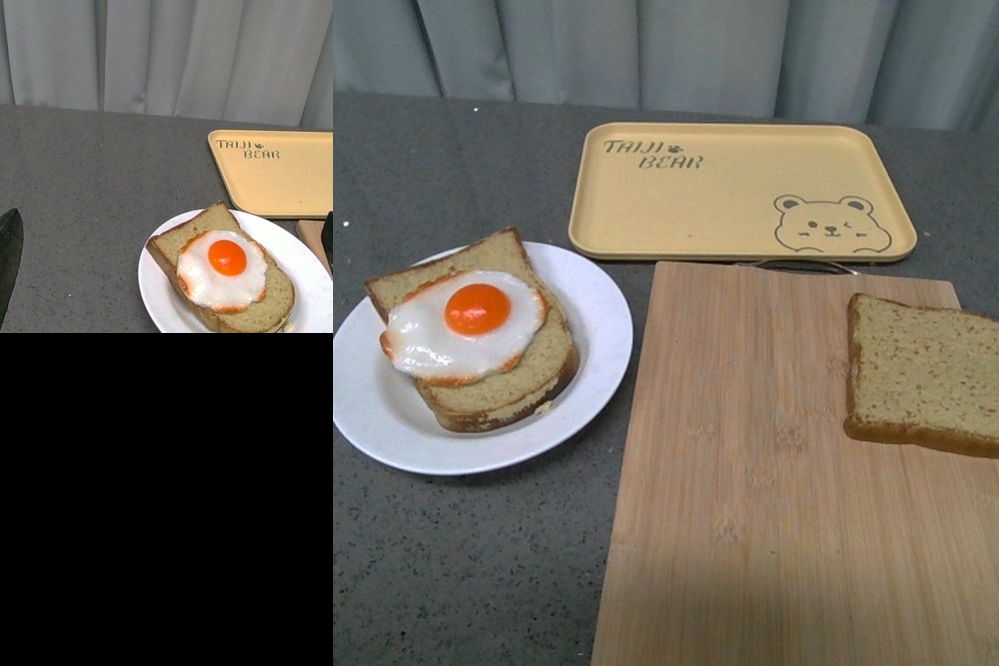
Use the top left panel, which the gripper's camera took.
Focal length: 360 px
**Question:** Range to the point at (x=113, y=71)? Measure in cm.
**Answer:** About 67.0 centimeters.

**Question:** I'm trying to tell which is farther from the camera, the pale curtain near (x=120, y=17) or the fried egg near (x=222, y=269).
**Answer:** The pale curtain is the more distant one.

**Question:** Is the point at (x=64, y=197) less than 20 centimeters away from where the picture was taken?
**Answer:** nope

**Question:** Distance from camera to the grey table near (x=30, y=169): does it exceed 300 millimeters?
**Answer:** yep

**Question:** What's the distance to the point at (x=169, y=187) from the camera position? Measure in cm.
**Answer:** The point at (x=169, y=187) sits about 54.4 centimeters away.

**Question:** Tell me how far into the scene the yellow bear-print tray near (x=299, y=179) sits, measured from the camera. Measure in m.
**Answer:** Approximately 0.599 meters.

